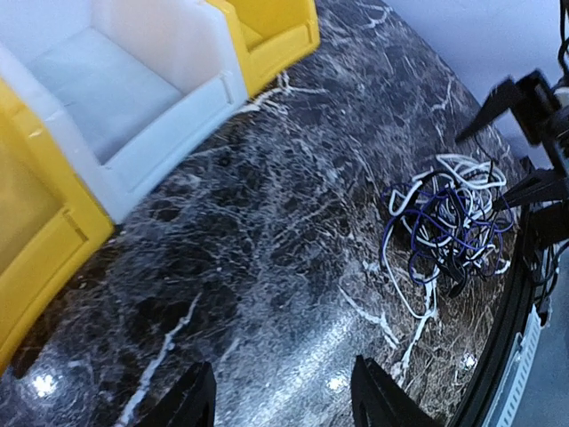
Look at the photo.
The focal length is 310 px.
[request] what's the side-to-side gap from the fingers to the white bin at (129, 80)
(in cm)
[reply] About 11.7 cm to the left, I think.
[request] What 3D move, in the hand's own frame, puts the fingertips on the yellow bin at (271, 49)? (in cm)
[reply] The gripper should go 0.8 cm to the left, 11.7 cm up and 17.9 cm forward.
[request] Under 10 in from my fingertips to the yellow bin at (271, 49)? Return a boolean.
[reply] True
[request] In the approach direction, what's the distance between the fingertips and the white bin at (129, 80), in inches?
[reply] 6.3 in in the pointing direction.
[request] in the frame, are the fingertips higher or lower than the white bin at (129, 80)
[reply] The fingertips are lower in the frame.
